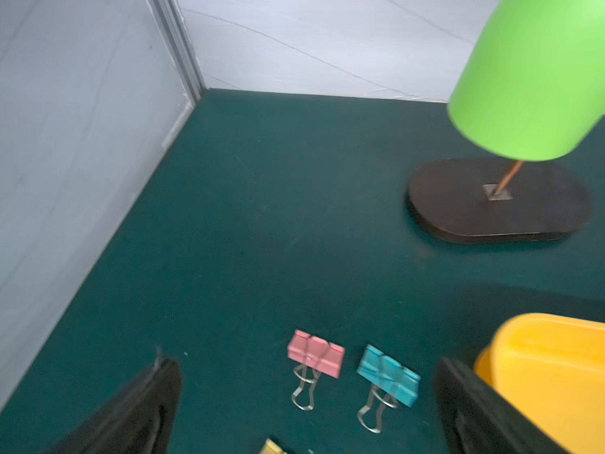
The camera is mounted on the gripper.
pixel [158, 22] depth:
17.5 in
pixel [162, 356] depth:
11.5 in
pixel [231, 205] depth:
15.3 in
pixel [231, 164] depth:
17.0 in
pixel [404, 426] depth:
9.5 in
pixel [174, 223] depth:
15.0 in
